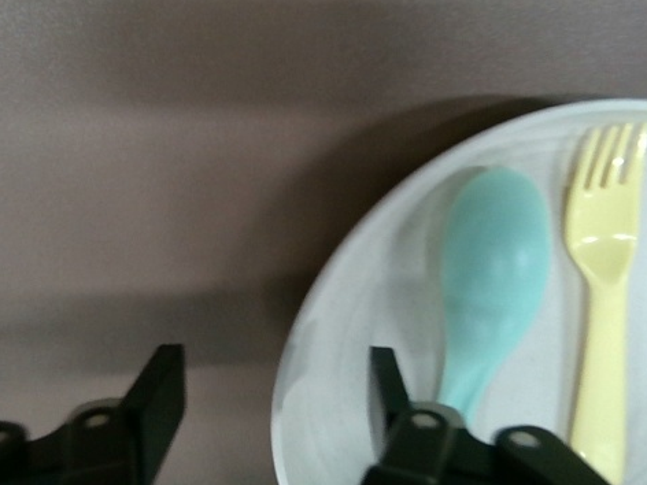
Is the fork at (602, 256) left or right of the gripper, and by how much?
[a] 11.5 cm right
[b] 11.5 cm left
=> a
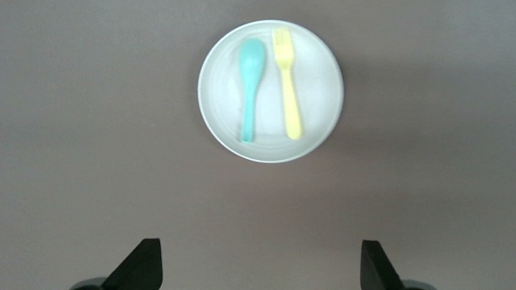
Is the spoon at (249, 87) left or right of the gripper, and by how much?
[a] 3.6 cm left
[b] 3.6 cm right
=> a
